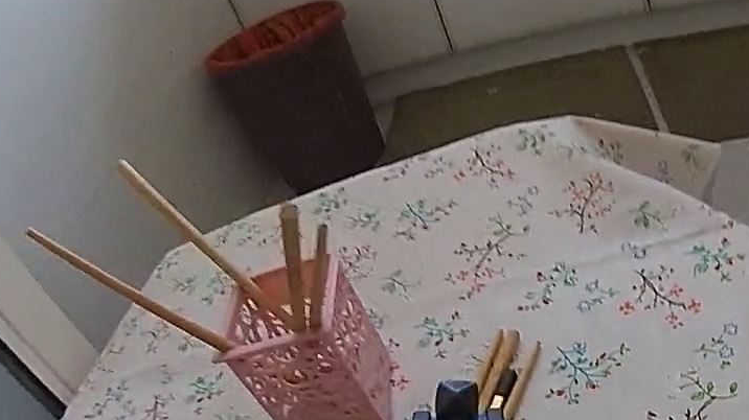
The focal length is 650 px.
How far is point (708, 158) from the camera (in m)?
0.603
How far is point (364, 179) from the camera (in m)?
0.605
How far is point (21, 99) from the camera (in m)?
0.650
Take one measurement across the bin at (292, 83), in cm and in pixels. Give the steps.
Actual size: about 22.7 cm
Opposite edges: (239, 122), (361, 77)
Apparent size = sqrt((361 - 239)^2 + (122 - 77)^2) = 130 px
